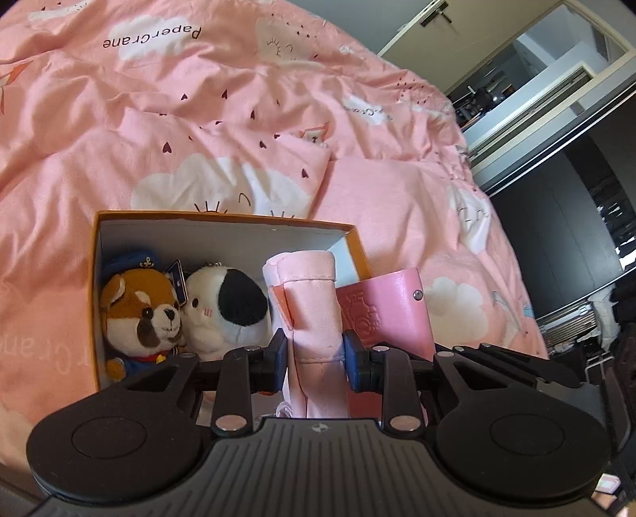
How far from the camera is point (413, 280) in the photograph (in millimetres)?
176

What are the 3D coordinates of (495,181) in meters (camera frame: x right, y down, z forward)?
(1.206, -0.583, 1.728)

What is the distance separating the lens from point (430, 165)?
0.595 meters

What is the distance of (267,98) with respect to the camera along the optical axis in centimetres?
41.2

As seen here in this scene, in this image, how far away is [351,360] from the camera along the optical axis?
11.6 cm

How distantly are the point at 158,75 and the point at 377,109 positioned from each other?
53.5 cm

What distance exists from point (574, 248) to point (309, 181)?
6.006 feet

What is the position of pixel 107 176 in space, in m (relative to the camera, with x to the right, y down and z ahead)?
(-0.198, -0.083, 0.216)

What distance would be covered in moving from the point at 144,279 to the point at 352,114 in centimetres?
59.2

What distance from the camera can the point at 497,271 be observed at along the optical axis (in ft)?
1.757

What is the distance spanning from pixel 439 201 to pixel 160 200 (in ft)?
1.463

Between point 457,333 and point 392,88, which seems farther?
point 392,88

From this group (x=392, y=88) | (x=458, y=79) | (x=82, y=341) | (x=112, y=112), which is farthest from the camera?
(x=458, y=79)

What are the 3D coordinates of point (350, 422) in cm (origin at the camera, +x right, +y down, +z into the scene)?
(0.7, 3.6, 6.2)

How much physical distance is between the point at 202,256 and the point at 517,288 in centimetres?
70.3

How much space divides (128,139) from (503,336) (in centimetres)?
50.9

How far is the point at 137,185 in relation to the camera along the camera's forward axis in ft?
0.774

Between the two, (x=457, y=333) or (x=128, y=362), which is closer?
(x=128, y=362)

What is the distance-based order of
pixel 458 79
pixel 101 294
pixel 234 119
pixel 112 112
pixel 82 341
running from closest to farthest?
pixel 101 294 → pixel 82 341 → pixel 112 112 → pixel 234 119 → pixel 458 79

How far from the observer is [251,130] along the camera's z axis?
384 mm

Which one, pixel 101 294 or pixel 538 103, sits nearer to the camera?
pixel 101 294

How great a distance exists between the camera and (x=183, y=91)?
0.335 metres

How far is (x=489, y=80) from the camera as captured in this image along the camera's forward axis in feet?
11.453
